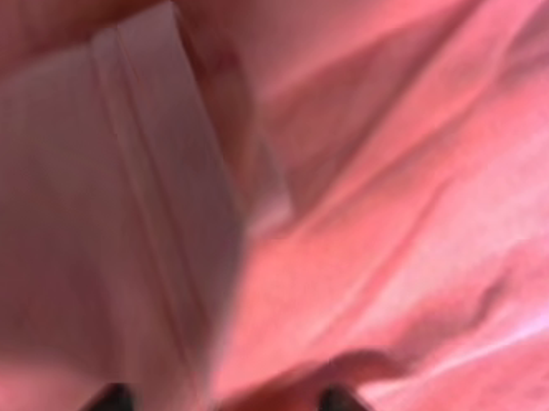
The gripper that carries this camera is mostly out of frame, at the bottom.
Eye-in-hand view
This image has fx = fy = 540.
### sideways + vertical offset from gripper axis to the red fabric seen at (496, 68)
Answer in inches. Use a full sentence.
Aligning the claw with the red fabric seen at (496, 68) in the gripper's frame takes 2.9 in right and 1.8 in up.

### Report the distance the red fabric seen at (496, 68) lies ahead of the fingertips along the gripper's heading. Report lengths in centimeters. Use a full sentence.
Along the tool axis, the red fabric seen at (496, 68) sits beyond the tool tip by 7.6 cm.

